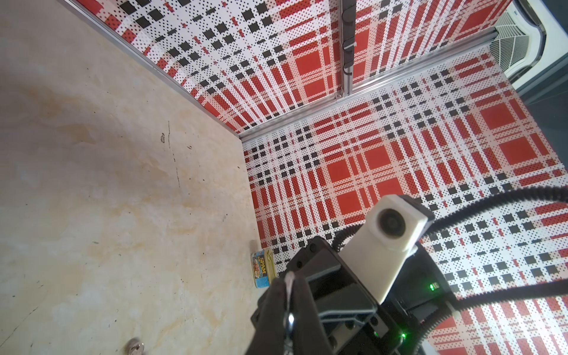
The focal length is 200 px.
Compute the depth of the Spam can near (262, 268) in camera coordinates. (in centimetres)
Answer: 59.1 centimetres
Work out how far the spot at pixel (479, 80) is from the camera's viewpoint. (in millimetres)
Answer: 664 millimetres
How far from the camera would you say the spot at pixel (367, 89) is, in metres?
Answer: 0.747 metres
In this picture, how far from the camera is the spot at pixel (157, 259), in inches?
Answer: 12.9 inches
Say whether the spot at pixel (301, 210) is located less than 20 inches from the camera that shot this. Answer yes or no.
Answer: no
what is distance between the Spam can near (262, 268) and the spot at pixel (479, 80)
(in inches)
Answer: 35.5 inches
